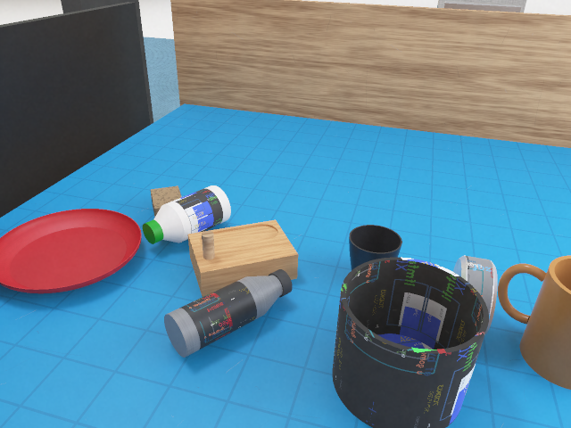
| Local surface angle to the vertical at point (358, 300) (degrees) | 0 |
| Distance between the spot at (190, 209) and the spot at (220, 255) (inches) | 4 |
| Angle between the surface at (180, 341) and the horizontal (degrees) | 89 |
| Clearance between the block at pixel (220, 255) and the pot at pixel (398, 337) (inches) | 5 |
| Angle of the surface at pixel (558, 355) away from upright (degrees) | 0 |
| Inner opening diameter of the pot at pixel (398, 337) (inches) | 5 |
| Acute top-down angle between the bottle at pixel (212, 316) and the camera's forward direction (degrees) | 49 |
